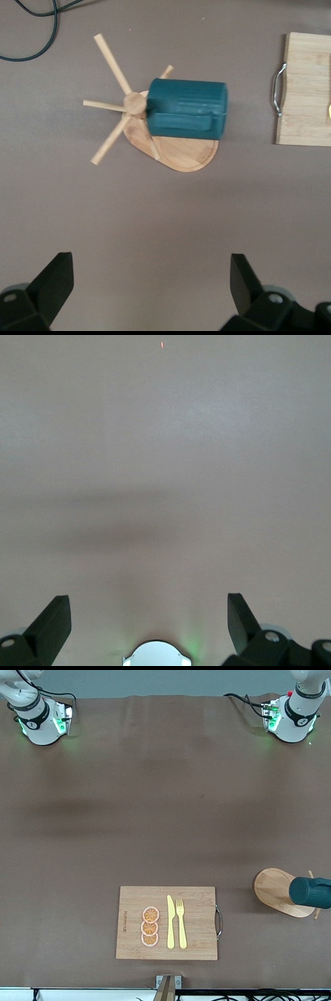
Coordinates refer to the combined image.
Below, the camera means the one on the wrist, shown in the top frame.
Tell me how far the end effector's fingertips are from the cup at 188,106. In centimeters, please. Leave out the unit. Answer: 22.7
